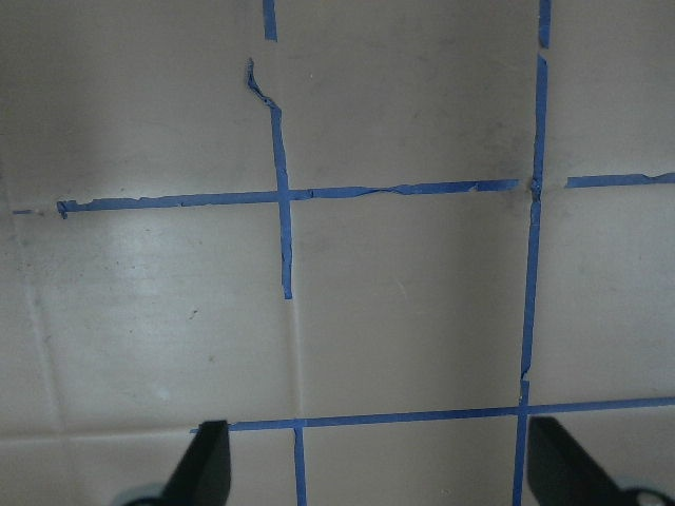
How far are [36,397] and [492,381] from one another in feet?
1.54

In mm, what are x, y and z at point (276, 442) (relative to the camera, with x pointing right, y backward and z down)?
(-71, -517, 204)

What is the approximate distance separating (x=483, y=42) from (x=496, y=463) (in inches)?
16.99

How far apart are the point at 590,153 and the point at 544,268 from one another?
0.380 feet

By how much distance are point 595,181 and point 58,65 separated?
1.626 feet

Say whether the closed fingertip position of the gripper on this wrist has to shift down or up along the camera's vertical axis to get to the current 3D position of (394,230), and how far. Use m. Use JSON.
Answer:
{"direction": "up", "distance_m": 0.079}

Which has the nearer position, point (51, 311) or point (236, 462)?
point (51, 311)

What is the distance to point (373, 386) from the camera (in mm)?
505

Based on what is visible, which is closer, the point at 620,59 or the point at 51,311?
the point at 620,59

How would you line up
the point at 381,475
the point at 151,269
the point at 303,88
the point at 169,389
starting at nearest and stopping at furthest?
the point at 303,88 → the point at 151,269 → the point at 169,389 → the point at 381,475

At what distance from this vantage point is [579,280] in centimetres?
48.5

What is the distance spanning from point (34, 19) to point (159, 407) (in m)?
0.38

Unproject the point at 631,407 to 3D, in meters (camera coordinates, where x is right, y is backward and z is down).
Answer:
(0.309, -0.522, 0.170)

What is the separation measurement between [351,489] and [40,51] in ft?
1.72

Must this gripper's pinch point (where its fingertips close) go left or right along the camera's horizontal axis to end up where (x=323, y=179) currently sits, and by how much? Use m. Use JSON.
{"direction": "left", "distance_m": 0.030}

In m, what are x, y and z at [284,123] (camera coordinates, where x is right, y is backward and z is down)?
(-0.054, -0.438, -0.113)

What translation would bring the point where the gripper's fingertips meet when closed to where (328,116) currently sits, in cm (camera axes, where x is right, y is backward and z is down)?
(-2.5, -27.8, -18.0)

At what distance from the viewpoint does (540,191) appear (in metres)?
0.46

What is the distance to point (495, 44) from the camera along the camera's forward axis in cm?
42.8

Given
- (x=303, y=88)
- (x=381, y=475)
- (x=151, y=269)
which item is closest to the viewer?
(x=303, y=88)

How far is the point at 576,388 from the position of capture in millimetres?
514

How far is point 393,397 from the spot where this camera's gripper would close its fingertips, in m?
0.36

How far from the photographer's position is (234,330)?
48.5cm

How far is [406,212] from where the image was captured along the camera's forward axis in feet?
1.51

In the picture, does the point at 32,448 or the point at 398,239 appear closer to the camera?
the point at 398,239

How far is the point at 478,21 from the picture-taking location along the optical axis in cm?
42.3

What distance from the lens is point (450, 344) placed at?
496 mm
